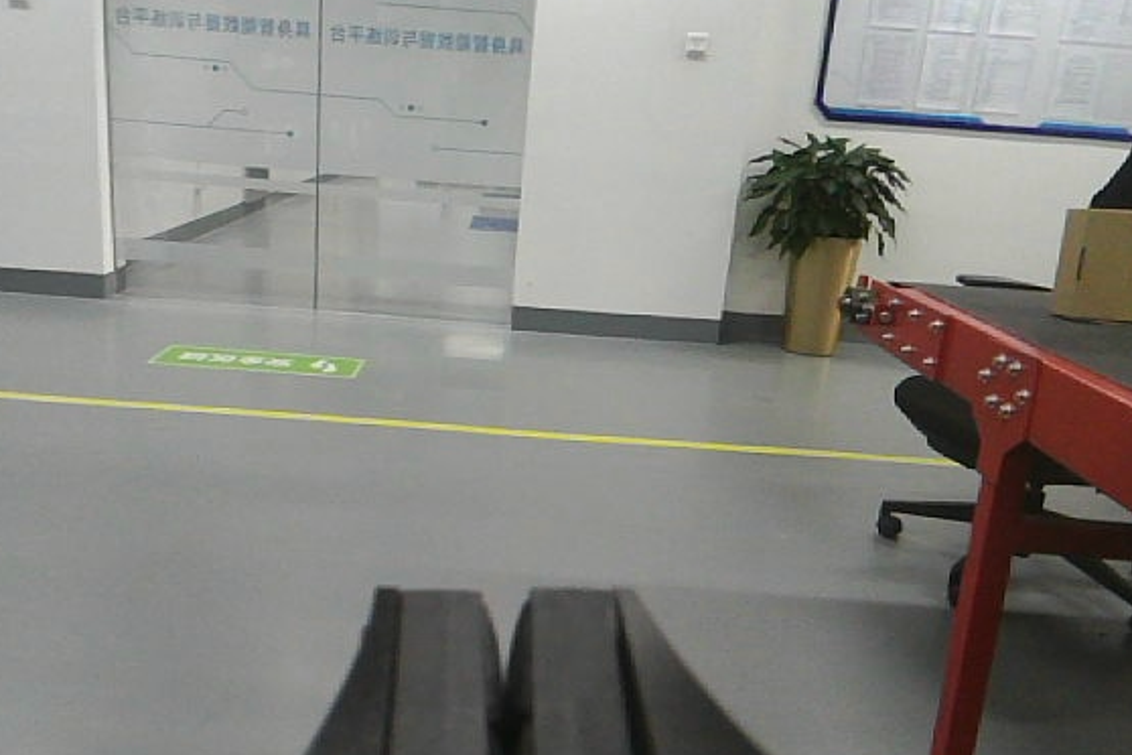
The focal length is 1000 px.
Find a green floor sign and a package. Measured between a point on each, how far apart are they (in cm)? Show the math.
Green floor sign: pixel (256, 362), depth ≈ 380.9 cm
Package: pixel (1108, 266), depth ≈ 142.6 cm
Gap across the image ≈ 180.0 cm
Depth gap = 380.9 - 142.6 = 238.3 cm
Total distance = √(gap across the image² + depth gap²) = √(180.0² + 238.3²) = 298.6 cm
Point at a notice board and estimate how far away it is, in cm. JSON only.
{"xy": [993, 27], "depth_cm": 447.1}
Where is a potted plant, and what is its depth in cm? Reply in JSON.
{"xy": [824, 210], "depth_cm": 435.3}
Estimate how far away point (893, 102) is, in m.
4.577
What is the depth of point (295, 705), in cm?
172.8
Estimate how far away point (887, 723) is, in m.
1.798
